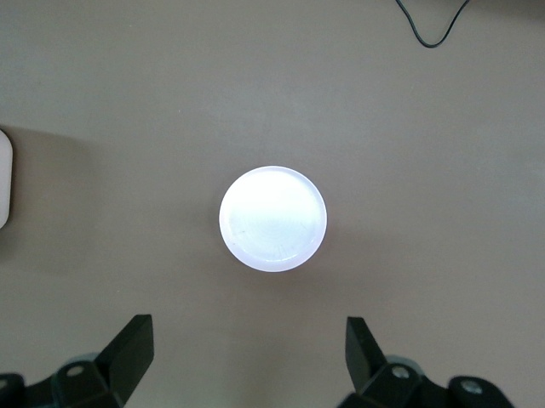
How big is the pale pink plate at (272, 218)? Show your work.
Real size ≈ 18.7 cm
Edges: (219, 218), (327, 218)
Size in pixels = 327 - 219 = 108 px
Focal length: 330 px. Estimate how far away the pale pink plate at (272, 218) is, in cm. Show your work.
Depth = focal length * real size / size in pixels = 330 * 18.7 / 108 = 57.1 cm
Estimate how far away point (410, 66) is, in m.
0.55
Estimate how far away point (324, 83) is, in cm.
56.0
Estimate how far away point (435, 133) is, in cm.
56.4
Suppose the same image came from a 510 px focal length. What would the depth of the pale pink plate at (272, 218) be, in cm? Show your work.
Depth = focal length * real size / size in pixels = 510 * 18.7 / 108 = 88.3 cm
